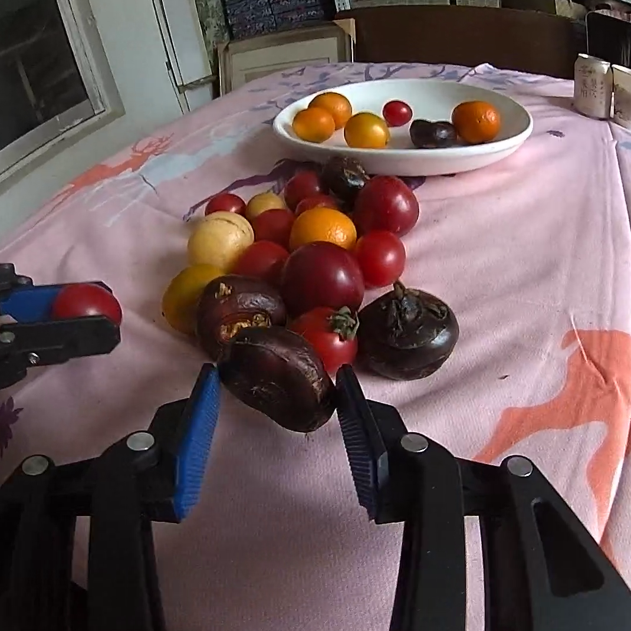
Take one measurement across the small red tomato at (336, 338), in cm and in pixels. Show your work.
Actual size ≈ 2.6 cm
Endpoints: (311, 310), (354, 359)
Size in pixels = √((354 − 311)² + (359 − 310)²) = 65 px
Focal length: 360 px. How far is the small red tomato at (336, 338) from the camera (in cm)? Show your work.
Depth = focal length × actual size ÷ size in pixels = 360 × 2.6 ÷ 65 = 14.4 cm
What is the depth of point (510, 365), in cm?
13.0
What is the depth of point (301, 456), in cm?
12.3
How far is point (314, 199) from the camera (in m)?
0.226
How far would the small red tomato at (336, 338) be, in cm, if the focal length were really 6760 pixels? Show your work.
Depth = focal length × actual size ÷ size in pixels = 6760 × 2.6 ÷ 65 = 270.4 cm
